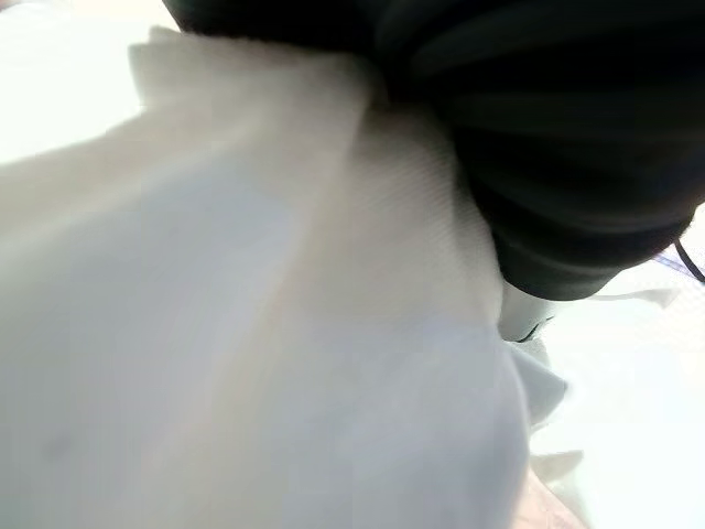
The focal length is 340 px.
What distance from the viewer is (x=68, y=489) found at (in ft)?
0.211

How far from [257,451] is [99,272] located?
5.0 cm

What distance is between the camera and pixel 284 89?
6.8 centimetres

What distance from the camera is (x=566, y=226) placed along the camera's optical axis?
0.203 ft

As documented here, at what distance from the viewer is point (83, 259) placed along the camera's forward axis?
7.1cm

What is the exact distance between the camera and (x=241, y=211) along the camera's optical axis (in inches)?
2.86

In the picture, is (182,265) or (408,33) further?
(182,265)

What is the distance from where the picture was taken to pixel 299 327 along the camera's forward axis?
0.252ft

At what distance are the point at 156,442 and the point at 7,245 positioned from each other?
53 mm

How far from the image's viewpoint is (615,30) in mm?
37

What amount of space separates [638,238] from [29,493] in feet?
0.397

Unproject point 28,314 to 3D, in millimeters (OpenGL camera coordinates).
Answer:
(-67, -6, -69)

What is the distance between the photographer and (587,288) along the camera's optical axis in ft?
0.255

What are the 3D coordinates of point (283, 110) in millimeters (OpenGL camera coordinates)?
(-16, 35, -69)

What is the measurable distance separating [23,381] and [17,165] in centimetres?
4.9

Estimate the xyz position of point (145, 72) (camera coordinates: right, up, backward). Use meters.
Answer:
(-0.047, 0.046, -0.075)

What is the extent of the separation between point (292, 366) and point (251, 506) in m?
0.030

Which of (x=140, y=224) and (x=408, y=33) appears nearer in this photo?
(x=408, y=33)

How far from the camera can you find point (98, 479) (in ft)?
0.218

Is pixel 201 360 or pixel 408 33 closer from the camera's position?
pixel 408 33
